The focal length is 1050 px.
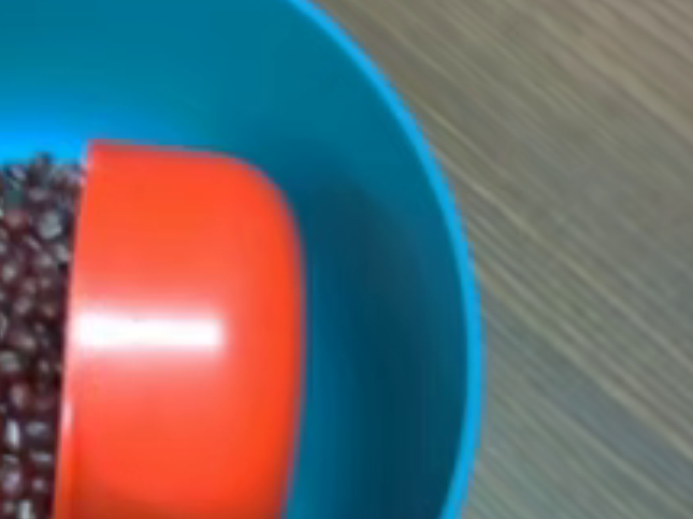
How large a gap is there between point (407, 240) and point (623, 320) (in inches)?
5.28

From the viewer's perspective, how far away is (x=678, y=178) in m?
0.332

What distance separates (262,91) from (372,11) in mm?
135

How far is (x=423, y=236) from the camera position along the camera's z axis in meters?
0.187

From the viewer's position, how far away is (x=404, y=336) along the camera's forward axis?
192mm

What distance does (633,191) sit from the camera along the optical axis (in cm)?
32.7

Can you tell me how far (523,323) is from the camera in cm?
29.9

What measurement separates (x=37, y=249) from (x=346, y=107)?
0.237 ft

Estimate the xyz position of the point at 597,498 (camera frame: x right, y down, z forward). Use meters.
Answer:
(0.062, 0.061, 0.283)

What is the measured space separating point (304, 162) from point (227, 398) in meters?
0.099

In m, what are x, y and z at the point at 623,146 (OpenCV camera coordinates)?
(0.077, -0.032, 0.333)

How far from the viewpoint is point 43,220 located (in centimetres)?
22.1

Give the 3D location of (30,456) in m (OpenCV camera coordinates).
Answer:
(-0.060, 0.038, 0.193)

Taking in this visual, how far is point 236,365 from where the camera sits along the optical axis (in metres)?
0.115

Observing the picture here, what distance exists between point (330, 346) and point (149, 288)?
0.338 feet

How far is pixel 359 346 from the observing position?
205mm

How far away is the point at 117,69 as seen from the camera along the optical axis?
0.717ft
